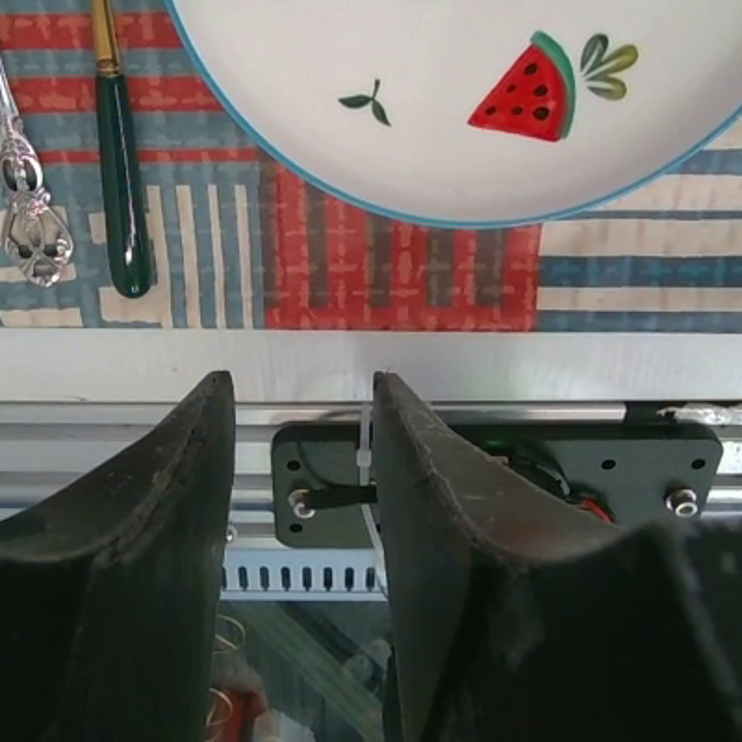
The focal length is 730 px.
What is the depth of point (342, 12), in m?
0.228
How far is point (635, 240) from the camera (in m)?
0.273
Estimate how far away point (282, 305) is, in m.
0.285
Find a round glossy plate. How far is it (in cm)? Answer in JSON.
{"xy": [468, 38], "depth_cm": 23.2}
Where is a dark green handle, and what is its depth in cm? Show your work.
Position in the image: (130, 258)
Endpoints: (114, 75), (134, 297)
Size in pixels = √((134 - 114)² + (297 - 75)²) = 223 px
True size ≈ 8.2 cm
Depth = focal length × true size / size in pixels = 730 × 8.2 / 223 = 26.8 cm
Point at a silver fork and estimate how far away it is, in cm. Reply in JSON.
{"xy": [36, 240], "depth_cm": 27.3}
